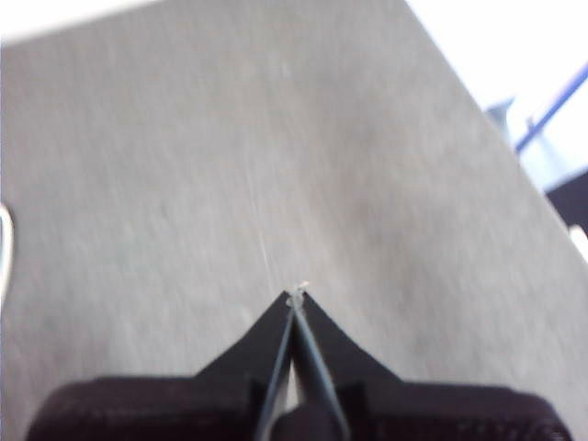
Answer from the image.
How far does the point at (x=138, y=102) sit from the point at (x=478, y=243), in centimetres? About 39.3 cm.
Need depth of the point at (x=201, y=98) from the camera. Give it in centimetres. About 46.7 cm.
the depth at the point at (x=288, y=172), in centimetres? About 43.8 cm.
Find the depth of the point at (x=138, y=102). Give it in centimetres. About 46.2 cm.
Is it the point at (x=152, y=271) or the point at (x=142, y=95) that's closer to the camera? The point at (x=152, y=271).
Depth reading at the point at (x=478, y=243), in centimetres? About 41.5 cm.
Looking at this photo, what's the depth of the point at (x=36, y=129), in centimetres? About 44.6 cm.
